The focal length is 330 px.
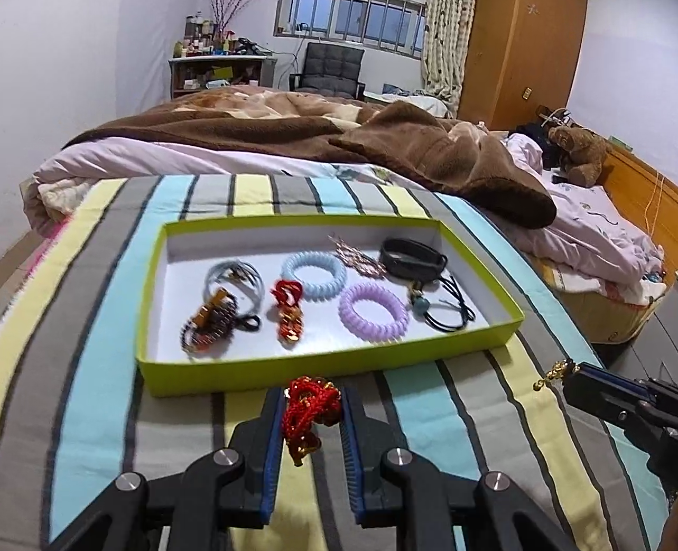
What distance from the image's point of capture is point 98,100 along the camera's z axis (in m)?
1.160

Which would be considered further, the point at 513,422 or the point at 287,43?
the point at 287,43

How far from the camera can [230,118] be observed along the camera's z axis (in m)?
0.695

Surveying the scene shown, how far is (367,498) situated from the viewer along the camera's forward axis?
0.063m

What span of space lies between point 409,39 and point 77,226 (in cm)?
282.6

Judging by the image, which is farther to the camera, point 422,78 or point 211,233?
point 422,78

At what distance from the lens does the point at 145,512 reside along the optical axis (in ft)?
0.168

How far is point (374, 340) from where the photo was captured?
0.224 metres

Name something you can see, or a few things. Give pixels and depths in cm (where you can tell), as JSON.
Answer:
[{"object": "wooden headboard", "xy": [670, 212]}, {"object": "brown blanket", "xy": [369, 143], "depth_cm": 69.2}, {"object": "purple coil", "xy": [372, 310], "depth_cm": 25.1}, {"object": "blue coil", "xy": [314, 275], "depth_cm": 27.1}, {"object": "lime-green tray", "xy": [316, 367], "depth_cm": 18.0}]

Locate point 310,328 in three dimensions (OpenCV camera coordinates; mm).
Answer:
(-20, 37, 224)

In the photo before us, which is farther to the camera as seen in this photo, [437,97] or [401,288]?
[437,97]

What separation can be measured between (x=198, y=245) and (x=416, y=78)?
269.5 cm

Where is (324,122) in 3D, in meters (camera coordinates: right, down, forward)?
(-0.032, -0.408, 0.796)

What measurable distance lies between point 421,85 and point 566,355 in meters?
2.679

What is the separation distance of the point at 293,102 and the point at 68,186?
878mm

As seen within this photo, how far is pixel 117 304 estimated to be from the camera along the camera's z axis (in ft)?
0.670

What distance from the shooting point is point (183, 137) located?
0.610 metres

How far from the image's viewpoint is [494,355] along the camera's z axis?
9.50 inches
